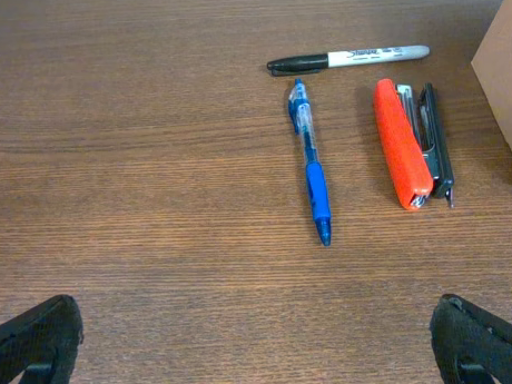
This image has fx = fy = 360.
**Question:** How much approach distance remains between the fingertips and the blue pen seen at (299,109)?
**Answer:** roughly 198 millimetres

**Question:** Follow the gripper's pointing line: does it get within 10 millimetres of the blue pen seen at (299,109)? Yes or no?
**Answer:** no

